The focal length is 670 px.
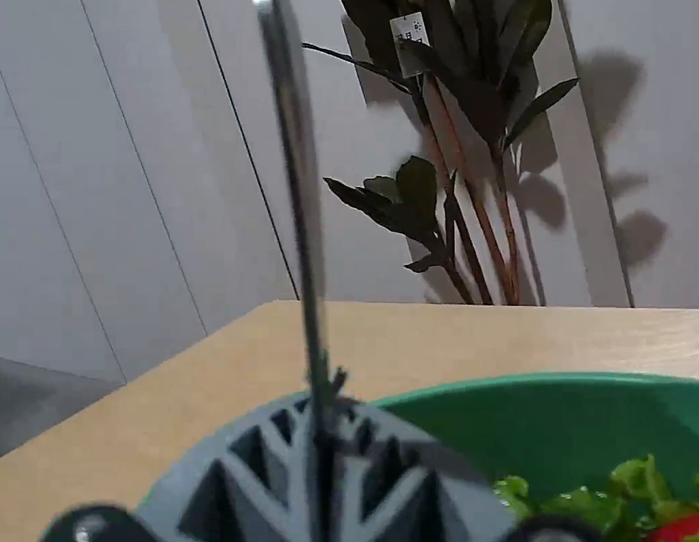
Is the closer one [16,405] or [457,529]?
[457,529]

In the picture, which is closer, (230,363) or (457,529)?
(457,529)

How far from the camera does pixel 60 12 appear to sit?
2.32 meters

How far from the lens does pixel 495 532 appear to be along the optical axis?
0.08 metres

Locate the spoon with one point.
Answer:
(291, 145)

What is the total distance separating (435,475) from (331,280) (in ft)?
7.58

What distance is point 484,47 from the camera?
135.2 cm

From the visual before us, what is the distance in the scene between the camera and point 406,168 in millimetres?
1285

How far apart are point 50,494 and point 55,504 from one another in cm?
1.9

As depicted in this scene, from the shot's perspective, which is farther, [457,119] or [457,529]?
[457,119]

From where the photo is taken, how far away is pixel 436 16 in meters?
1.34

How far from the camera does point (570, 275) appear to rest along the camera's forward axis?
1522 millimetres

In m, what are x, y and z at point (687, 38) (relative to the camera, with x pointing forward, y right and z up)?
(1.318, 0.712, 0.478)

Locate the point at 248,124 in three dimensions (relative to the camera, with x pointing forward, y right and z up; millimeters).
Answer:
(2351, -363, 523)

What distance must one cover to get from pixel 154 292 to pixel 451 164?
4.934 feet

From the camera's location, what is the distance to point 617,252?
5.237 feet

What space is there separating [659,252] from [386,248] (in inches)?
33.40

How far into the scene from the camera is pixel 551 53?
1456mm
